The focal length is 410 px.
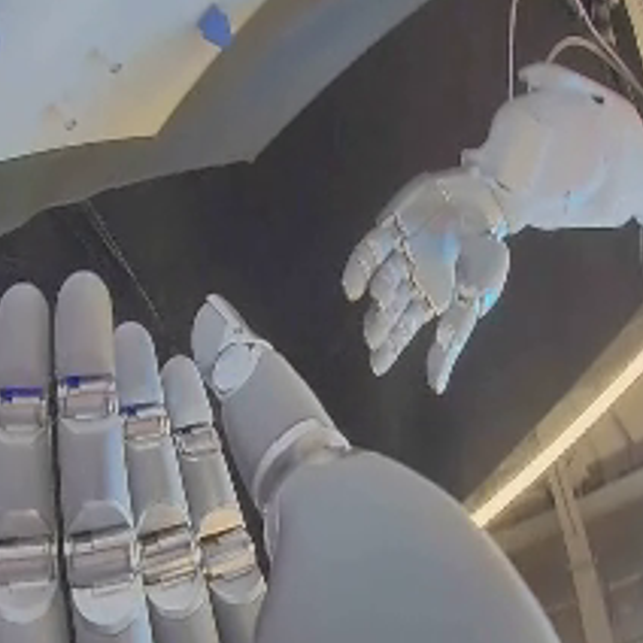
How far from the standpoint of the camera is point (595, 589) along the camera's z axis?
1885mm

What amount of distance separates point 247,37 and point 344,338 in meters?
0.828

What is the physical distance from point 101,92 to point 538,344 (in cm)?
130.7

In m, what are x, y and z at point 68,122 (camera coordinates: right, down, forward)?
(-0.178, -0.126, 0.260)

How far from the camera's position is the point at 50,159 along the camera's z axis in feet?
0.903

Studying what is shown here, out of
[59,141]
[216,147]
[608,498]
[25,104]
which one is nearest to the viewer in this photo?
[25,104]

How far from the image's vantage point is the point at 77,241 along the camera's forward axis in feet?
2.479

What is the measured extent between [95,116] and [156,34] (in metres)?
0.070

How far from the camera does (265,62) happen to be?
0.463m

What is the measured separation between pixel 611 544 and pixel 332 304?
8.641 feet

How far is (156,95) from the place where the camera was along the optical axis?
1.106 feet

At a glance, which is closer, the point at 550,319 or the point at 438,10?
the point at 438,10

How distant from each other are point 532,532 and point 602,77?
8.824 feet

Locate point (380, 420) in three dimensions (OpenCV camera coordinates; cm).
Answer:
(18.2, 23.6, 122.1)

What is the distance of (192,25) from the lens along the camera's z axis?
0.289m

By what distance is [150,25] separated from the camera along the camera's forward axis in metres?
0.250

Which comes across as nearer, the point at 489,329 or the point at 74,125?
the point at 74,125

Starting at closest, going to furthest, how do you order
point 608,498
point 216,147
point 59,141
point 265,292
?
point 59,141, point 216,147, point 265,292, point 608,498

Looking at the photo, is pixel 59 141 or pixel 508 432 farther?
pixel 508 432

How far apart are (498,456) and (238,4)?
1334 mm

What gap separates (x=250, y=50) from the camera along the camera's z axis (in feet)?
1.329

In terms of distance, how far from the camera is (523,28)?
2.301 feet

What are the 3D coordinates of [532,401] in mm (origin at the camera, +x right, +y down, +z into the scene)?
(719, 189, 1283)
